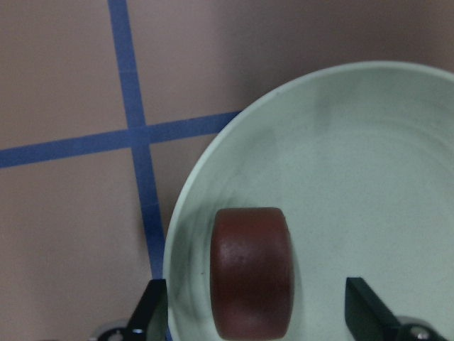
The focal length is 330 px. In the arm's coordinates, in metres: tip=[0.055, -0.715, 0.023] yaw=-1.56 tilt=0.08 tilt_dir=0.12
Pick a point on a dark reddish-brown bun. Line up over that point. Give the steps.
Dark reddish-brown bun: at (252, 274)
Where the gripper would land: (254, 289)
Error right in the image: about -0.002 m
Error up in the image: about 0.015 m
Image right, in the arm's axes = (cos(yaw), sin(yaw)) = (cos(-1.56), sin(-1.56)) = (0.011, -1.000)
Image up, in the arm's axes = (-sin(yaw), cos(yaw)) = (1.000, 0.011)
Move = error right * image right + error up * image up = -0.002 * (0.011, -1.000) + 0.015 * (1.000, 0.011) = (0.015, 0.002) m
Target = tip + move = (0.055, -0.715) + (0.015, 0.002) = (0.070, -0.713) m
Distance to move = sqrt(0.015^2 + 0.002^2) = 0.015 m
Lined up to begin with (within 0.02 m)? 0.015 < 0.02, so yes
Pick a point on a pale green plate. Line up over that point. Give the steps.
Pale green plate: at (354, 156)
Where the gripper would land: (254, 289)
Error right in the image: about 0.054 m
Error up in the image: about 0.064 m
Image right, in the arm's axes = (cos(yaw), sin(yaw)) = (cos(-1.56), sin(-1.56)) = (0.011, -1.000)
Image up, in the arm's axes = (-sin(yaw), cos(yaw)) = (1.000, 0.011)
Move = error right * image right + error up * image up = 0.054 * (0.011, -1.000) + 0.064 * (1.000, 0.011) = (0.065, -0.053) m
Target = tip + move = (0.055, -0.715) + (0.065, -0.053) = (0.120, -0.768) m
Distance to move = sqrt(0.065^2 + (-0.053)^2) = 0.084 m
Lined up to begin with (within 0.02 m)? 0.084 >= 0.02, so no
